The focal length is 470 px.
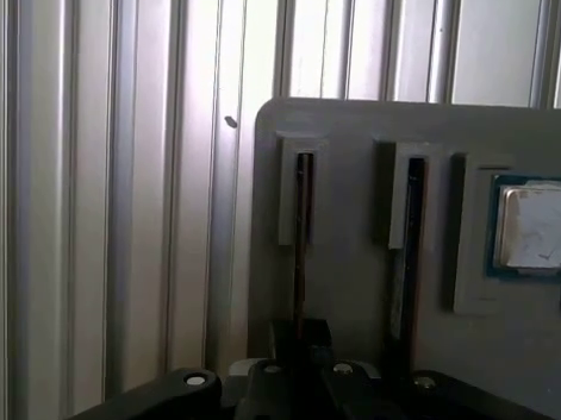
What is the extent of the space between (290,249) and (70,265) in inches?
3.37

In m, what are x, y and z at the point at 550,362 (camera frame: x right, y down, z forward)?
(0.104, 0.059, 0.188)

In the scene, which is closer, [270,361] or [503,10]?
[270,361]

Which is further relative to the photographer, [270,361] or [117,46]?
[117,46]

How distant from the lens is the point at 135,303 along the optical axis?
0.18 meters

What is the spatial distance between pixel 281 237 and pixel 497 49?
106 millimetres

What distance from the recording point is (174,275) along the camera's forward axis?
0.18 meters

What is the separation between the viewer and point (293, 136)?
0.562 ft

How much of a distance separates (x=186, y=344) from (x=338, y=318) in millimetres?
61

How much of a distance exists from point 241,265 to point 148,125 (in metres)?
0.06

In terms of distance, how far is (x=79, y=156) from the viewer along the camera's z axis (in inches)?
6.88

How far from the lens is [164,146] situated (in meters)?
0.18

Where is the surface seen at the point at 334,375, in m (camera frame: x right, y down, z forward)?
(0.013, 0.040, 0.116)

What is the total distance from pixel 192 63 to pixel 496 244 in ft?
0.42

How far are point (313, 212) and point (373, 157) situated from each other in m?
0.03

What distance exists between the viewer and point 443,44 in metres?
0.17

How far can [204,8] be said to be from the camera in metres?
0.17

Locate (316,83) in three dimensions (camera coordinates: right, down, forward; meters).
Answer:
(0.013, -0.047, 0.175)

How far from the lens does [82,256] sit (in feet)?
0.59

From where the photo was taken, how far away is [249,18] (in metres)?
0.17
